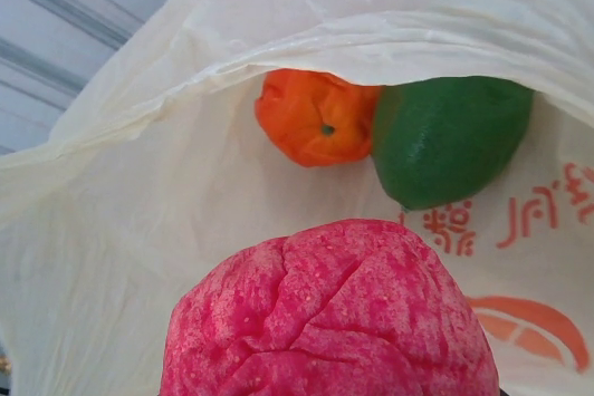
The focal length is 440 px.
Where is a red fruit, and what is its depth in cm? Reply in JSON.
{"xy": [333, 367], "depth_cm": 6.6}
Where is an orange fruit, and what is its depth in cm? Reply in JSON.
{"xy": [316, 116], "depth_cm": 23.2}
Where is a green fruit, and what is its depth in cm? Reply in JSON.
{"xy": [450, 132], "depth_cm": 17.9}
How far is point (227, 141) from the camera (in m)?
0.357
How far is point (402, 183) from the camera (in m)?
0.202
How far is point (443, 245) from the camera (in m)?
0.226
